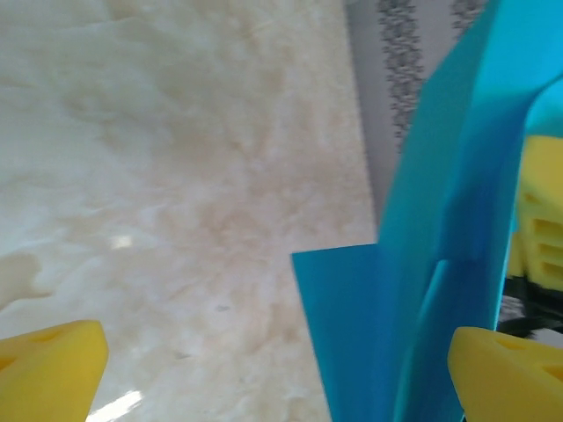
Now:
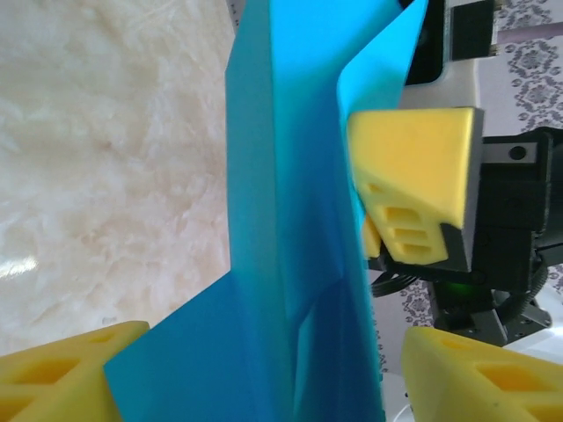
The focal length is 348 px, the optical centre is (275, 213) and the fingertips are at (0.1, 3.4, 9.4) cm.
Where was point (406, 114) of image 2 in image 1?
out of view
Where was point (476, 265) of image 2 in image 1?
out of view
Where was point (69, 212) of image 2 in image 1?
[203, 203]
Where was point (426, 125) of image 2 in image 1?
out of view
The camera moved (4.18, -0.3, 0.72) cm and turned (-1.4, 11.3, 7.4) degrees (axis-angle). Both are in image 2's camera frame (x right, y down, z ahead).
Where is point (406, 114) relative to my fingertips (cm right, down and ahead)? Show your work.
Match in image 1: out of view, so can't triangulate
Depth ≈ 8.1 cm
Right of the camera = (x − centre x) × depth / focal length = (406 − 275) × 8.1 / 348 = 3.0 cm
Down from the camera = (y − centre y) × depth / focal length = (114 − 213) × 8.1 / 348 = -2.3 cm
Offset = (right, down, depth) − fingertips = (3.0, -2.3, 8.1) − (0.1, 3.4, 9.4) = (2.9, -5.7, -1.3) cm
Is that point where the fingertips would close? no
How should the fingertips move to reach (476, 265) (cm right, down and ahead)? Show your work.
Match in image 1: out of view, so can't triangulate
Depth ≈ 12.5 cm
Right of the camera = (x − centre x) × depth / focal length = (476 − 275) × 12.5 / 348 = 7.2 cm
Down from the camera = (y − centre y) × depth / focal length = (265 − 213) × 12.5 / 348 = 1.9 cm
Offset = (right, down, depth) − fingertips = (7.2, 1.9, 12.5) − (0.1, 3.4, 9.4) = (7.1, -1.5, 3.1) cm
Is that point where the fingertips would close? no
